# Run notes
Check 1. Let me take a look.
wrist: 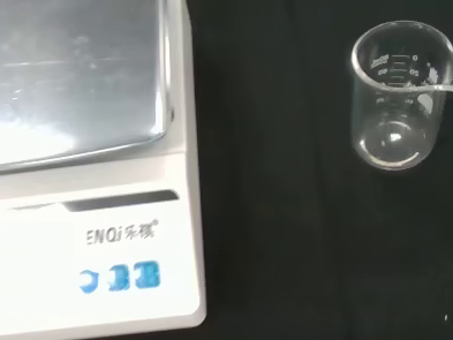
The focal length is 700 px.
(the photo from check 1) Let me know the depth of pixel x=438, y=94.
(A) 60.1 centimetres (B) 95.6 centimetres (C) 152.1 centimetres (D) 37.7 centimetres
(D)
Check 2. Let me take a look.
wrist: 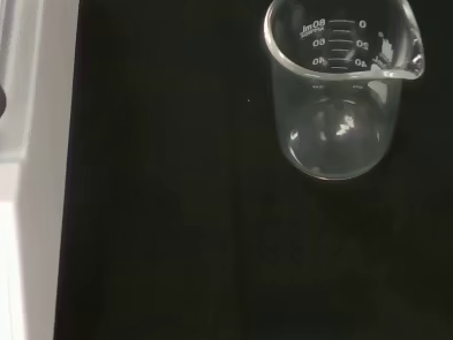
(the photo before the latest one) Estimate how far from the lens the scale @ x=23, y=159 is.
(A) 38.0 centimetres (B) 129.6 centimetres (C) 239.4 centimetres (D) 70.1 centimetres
(A)
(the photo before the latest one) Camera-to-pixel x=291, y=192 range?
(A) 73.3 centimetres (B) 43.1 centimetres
(B)
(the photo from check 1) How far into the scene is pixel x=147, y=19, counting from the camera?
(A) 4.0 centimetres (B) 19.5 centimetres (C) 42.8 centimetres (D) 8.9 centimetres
(C)
